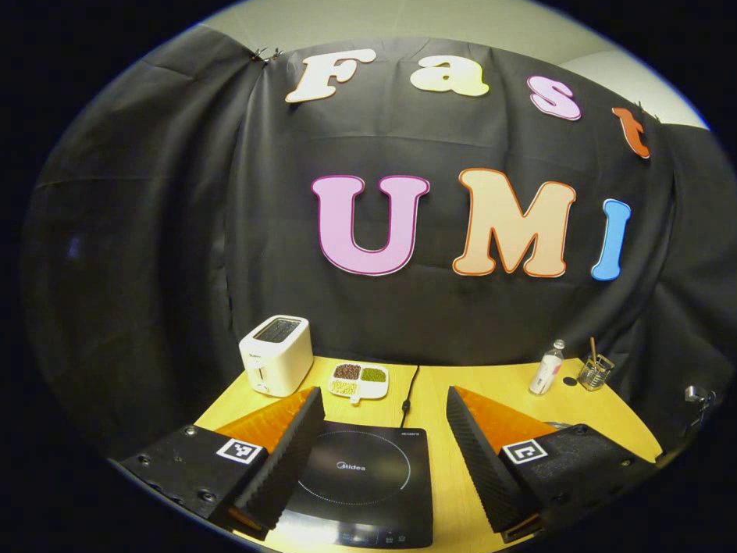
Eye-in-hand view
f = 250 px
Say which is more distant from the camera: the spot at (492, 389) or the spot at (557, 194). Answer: The spot at (492, 389).
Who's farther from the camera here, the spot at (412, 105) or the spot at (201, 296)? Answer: The spot at (201, 296).
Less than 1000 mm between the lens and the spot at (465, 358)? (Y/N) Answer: Y.
